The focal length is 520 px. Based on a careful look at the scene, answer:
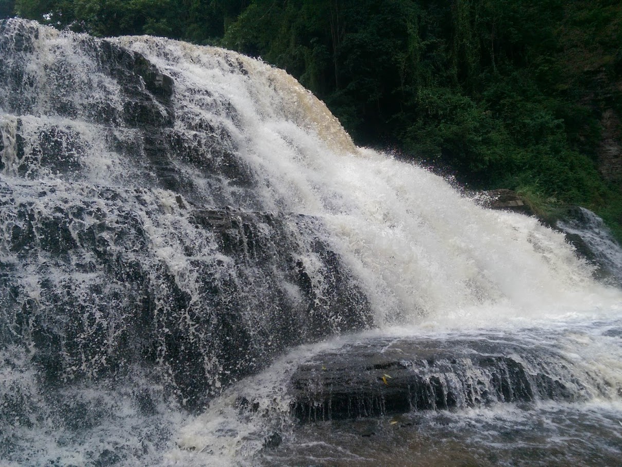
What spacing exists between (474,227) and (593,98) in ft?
29.5

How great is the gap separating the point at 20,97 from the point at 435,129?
31.2 feet

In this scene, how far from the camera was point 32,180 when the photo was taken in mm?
5950

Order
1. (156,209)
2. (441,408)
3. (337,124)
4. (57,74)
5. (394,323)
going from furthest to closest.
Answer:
(337,124) → (57,74) → (394,323) → (156,209) → (441,408)

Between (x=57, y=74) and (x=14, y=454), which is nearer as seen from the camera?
(x=14, y=454)

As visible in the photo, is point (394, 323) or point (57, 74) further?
point (57, 74)

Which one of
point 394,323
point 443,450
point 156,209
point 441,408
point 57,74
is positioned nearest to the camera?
point 443,450

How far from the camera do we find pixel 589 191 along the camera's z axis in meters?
13.2

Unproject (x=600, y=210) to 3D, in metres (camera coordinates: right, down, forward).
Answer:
(6.78, -0.53, 12.04)

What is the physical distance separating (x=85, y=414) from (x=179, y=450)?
3.02 feet

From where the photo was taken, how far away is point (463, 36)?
16262 mm

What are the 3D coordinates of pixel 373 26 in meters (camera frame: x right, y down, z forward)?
(1.83, -5.97, 15.07)

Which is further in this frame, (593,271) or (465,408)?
(593,271)

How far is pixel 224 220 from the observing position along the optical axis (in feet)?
19.9

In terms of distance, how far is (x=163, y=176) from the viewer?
7647 millimetres

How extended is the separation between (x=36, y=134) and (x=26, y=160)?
0.38m

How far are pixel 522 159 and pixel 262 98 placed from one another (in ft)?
23.3

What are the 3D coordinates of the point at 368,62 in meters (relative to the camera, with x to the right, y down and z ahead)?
(1.65, -4.91, 14.97)

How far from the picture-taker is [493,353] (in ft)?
17.0

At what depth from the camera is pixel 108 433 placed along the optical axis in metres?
4.32

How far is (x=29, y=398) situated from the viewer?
14.1 ft

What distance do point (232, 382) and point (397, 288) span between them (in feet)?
9.69

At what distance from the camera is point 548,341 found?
5.73 m
